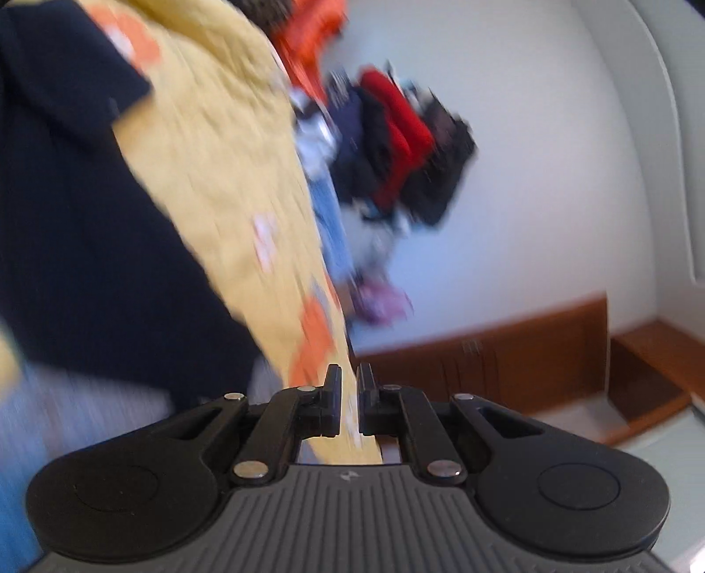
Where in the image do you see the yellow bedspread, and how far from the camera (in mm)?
(212,168), 270 mm

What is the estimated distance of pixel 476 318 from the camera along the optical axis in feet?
7.107

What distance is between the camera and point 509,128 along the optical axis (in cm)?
182.8

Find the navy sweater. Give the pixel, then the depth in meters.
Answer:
(75,229), 0.128 meters

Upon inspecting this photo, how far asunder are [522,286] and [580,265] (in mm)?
495

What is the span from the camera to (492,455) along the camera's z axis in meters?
0.060

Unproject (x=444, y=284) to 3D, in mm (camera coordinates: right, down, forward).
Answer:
(649, -53, 2156)

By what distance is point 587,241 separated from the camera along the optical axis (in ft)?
6.145

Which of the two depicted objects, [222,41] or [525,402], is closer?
[222,41]

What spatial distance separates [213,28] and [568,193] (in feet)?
7.686

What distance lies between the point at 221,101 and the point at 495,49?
94.22 inches

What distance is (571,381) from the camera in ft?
6.935

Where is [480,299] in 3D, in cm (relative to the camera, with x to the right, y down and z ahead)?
(91.0, 4.3, 213.0)

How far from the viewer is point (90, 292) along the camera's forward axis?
134 millimetres

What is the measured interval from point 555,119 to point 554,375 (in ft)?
6.248

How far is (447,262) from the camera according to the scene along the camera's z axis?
6.952 ft

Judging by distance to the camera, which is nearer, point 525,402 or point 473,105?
point 473,105

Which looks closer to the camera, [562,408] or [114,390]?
[114,390]

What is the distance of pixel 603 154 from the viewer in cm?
170.0
